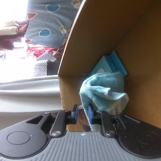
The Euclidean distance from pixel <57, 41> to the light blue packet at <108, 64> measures 181cm.
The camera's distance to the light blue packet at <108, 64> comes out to 17cm.
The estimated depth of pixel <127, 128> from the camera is 6cm.
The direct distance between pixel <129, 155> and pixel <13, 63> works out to 251cm.
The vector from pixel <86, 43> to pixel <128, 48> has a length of 8cm.
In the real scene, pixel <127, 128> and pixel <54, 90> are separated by 105cm, point to point.
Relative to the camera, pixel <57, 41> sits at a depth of 173cm.
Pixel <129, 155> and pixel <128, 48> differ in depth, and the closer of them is pixel <129, 155>.
